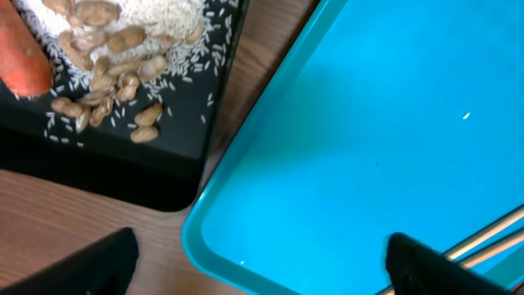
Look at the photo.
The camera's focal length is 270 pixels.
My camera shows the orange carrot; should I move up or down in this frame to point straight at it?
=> up
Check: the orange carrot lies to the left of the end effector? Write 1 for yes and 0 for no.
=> 1
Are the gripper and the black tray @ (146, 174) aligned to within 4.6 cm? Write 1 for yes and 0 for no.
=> 0
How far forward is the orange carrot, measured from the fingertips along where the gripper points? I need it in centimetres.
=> around 10.6 cm
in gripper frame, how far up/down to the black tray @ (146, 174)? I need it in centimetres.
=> 4.8 cm down
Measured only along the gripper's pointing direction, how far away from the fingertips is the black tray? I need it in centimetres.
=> around 12.3 cm
